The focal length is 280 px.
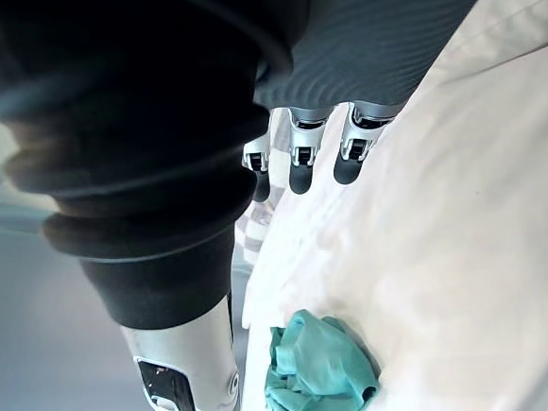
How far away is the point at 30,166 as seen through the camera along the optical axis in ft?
0.168

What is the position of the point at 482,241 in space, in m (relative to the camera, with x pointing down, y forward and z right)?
(0.023, 0.183, 0.130)

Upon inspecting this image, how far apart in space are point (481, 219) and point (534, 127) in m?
0.079

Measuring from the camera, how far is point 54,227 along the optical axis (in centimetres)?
6.1

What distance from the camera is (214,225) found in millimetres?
64

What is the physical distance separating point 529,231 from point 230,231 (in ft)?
0.611

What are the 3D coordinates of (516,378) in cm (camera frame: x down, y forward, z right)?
(8.7, 14.3, 12.1)

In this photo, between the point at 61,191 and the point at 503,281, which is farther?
the point at 503,281

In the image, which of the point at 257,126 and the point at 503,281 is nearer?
the point at 257,126

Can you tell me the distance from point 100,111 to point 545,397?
0.207m

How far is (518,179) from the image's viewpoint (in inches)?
7.45

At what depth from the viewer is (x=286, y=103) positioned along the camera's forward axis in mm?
103

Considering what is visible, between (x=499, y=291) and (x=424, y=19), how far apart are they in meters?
0.162

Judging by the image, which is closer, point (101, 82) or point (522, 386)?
point (101, 82)

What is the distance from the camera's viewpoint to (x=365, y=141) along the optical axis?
0.489 ft

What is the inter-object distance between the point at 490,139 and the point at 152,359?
0.252 meters

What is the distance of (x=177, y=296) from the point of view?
0.230 feet

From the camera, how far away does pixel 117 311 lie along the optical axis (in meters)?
0.072

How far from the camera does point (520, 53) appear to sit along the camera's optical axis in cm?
21.7

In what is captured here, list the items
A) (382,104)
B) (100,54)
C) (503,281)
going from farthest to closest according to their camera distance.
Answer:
1. (503,281)
2. (382,104)
3. (100,54)

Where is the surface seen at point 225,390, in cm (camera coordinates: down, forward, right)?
(6.1, 9.2, -1.6)

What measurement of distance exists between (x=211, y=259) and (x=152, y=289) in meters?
0.015

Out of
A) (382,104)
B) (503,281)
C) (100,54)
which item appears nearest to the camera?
(100,54)
